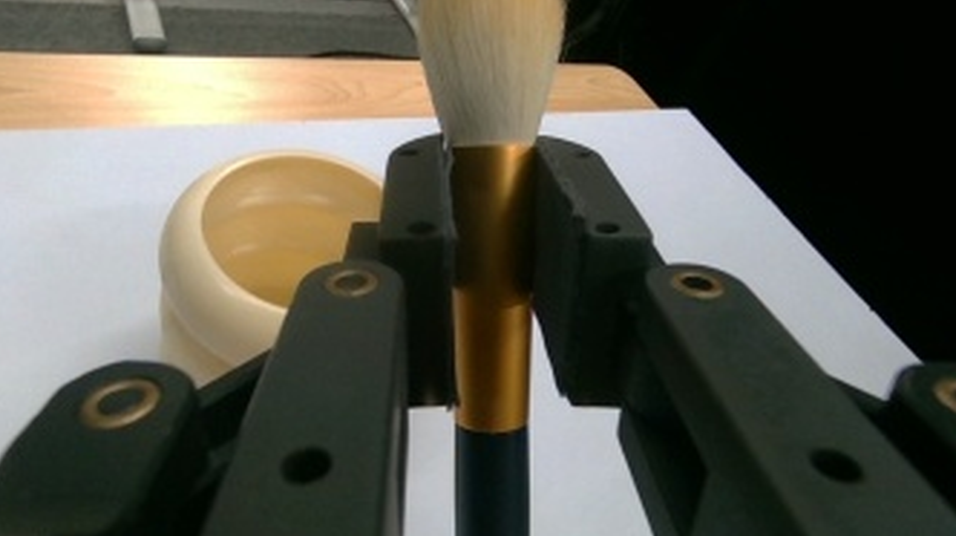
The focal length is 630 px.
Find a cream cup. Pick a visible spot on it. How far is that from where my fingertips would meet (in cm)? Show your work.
Where the fingertips would meet: pixel (482, 223), depth ≈ 10.8 cm
Cream cup: pixel (263, 214), depth ≈ 27.6 cm
Forward = object depth - fingertip depth = 27.6 - 10.8 = 16.8 cm
Right of the fingertips ≈ -8.9 cm
Down from the fingertips ≈ -1.1 cm
Straight-line distance = √(forward² + right² + down²) = √(16.8² + (-8.9)² + (-1.1)²) = 19.0 cm
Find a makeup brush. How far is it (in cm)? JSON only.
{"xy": [490, 10], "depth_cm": 10.1}
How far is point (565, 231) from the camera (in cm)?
9.1
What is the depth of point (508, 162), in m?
0.106
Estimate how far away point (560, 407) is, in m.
0.341
